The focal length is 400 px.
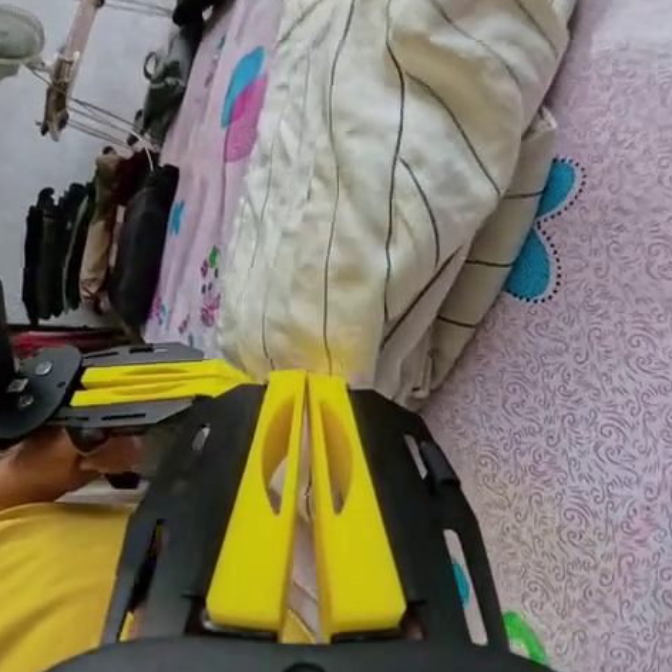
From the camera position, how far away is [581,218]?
0.541 feet

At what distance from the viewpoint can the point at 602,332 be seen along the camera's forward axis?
15.4 centimetres

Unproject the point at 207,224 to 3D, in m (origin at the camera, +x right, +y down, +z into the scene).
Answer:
(-0.197, -0.177, 0.593)

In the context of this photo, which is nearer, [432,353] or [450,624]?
[450,624]

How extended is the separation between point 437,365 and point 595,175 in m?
0.124

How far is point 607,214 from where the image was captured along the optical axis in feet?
0.507

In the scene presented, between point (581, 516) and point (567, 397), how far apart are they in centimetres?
5.3

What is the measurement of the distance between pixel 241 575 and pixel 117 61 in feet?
7.049

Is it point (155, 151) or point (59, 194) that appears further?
point (59, 194)

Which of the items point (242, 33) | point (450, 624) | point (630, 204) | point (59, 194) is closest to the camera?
point (450, 624)

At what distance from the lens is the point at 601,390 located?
15.1 cm

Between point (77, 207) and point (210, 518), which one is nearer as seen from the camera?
point (210, 518)

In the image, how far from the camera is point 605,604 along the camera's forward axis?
12.5 cm

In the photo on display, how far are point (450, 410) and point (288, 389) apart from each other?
0.131 m

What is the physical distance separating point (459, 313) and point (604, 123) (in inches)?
4.76

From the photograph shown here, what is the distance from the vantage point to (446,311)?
0.663ft

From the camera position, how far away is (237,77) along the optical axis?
1.887 feet

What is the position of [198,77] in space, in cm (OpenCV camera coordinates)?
(-31.1, -62.6, 81.9)

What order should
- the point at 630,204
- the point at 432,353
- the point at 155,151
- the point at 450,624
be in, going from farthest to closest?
1. the point at 155,151
2. the point at 432,353
3. the point at 630,204
4. the point at 450,624

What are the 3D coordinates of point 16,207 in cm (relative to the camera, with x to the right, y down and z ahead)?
(-135.2, -59.5, 133.9)

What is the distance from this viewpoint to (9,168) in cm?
127.0

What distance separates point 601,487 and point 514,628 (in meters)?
0.084

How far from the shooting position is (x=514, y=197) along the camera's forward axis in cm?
17.9
